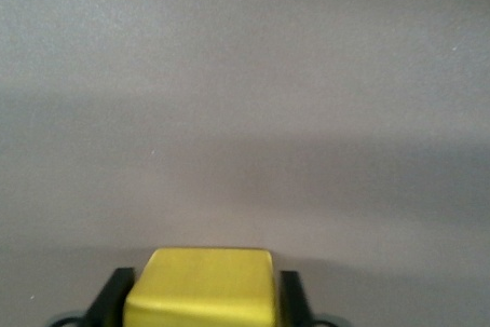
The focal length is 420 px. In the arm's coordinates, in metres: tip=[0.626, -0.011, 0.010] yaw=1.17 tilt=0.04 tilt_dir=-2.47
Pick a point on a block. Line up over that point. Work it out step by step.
Block: at (200, 317)
Where the gripper would land: (209, 292)
Offset right in the picture ≈ 0.000 m
Offset up in the picture ≈ 0.005 m (as if seen from straight overhead; perspective puts the point's pixel below the landing spot)
Picture right, in the arm's axes = (cos(yaw), sin(yaw)) = (cos(1.17), sin(1.17)) = (0.390, 0.921)
Picture up, in the arm's axes = (-sin(yaw), cos(yaw)) = (-0.921, 0.390)
Move = offset right × picture right + offset up × picture up = 0.000 × (0.390, 0.921) + 0.005 × (-0.921, 0.390) = (-0.005, 0.002) m
Target = tip + move = (0.626, -0.011) + (-0.005, 0.002) = (0.621, -0.009) m
Distance to move = √((-0.005)² + 0.002²) = 0.005 m
Already lined up (within 0.02 m)? 0.005 < 0.02, so yes
